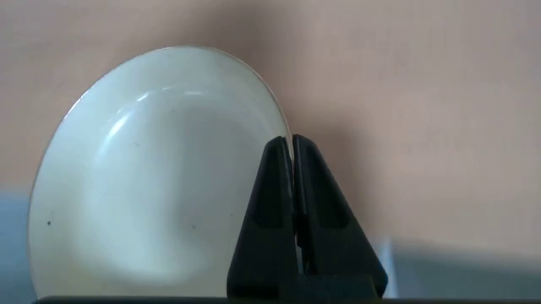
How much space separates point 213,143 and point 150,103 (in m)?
0.049

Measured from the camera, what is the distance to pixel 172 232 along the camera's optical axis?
0.528ft

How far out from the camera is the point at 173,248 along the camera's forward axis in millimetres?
158

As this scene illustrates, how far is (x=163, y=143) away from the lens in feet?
0.555

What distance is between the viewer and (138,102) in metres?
0.171

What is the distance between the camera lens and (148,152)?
16.9cm

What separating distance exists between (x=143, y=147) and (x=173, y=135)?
0.067ft

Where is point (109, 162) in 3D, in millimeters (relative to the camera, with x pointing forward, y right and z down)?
(170, -99, 7)

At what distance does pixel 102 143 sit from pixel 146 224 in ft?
0.187

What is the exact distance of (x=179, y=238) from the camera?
0.523 feet

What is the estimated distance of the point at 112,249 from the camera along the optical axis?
0.159 m

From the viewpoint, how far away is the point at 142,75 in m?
0.167

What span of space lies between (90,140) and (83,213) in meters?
0.044

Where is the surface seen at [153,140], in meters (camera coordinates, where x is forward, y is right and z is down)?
(0.170, -0.071, -0.006)

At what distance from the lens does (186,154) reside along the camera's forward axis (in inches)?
6.56

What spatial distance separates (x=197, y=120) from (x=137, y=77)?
0.046m

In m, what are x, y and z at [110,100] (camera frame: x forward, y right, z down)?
(0.169, -0.098, -0.031)

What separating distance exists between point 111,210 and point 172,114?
6.9 cm
